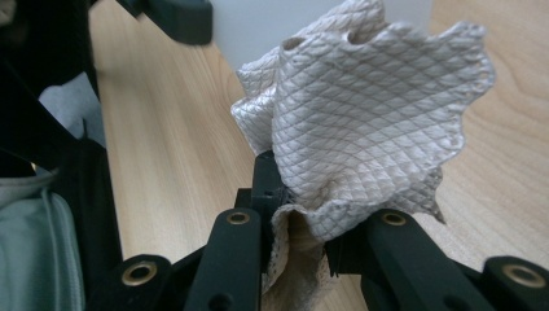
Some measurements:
The depth of the spot at column 501, row 110 is 14.6 centimetres.
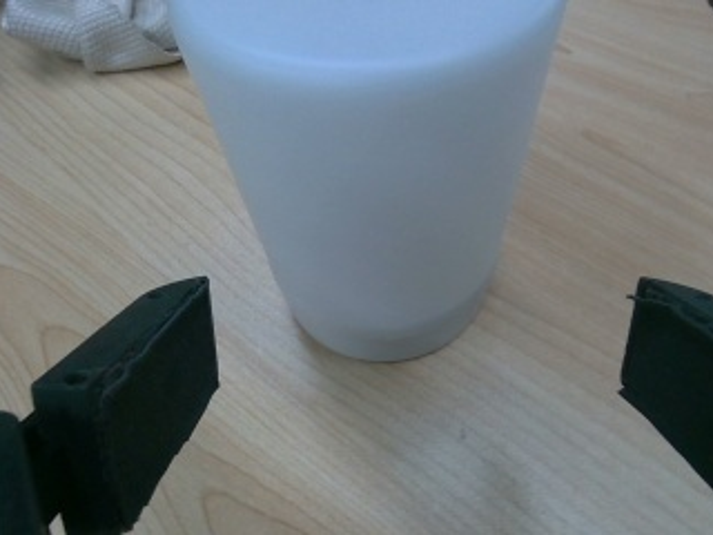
The depth of the spot at column 5, row 154 is 25.6 centimetres.
